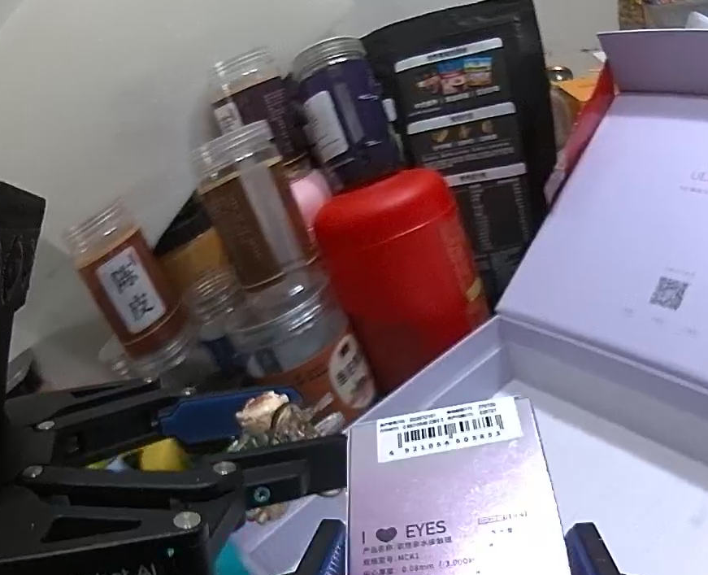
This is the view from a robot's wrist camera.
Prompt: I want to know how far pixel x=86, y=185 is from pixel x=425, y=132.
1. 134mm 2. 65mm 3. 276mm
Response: 3. 276mm

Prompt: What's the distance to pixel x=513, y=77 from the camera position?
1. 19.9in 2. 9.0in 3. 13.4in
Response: 3. 13.4in

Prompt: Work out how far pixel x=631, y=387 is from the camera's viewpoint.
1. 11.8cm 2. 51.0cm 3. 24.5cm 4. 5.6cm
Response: 3. 24.5cm

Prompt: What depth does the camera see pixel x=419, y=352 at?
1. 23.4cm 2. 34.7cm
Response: 2. 34.7cm

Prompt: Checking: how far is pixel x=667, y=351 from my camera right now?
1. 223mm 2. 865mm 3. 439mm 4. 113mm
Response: 1. 223mm

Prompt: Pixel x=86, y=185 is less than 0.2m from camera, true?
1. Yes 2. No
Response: 2. No

